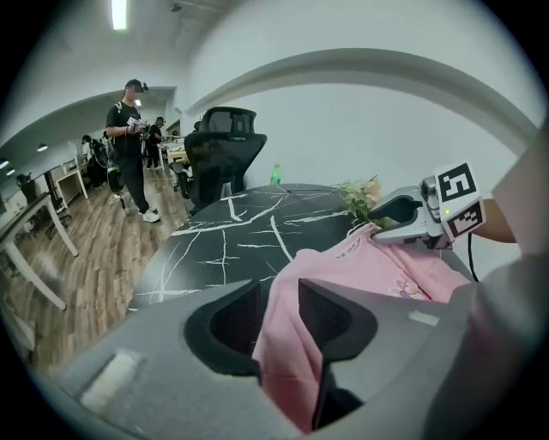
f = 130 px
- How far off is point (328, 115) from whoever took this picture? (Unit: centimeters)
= 69.9
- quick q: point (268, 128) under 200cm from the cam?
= Yes
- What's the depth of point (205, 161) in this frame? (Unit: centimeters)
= 68.8
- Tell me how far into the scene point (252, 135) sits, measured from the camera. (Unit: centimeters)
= 71.6
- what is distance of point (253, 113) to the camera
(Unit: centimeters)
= 63.8
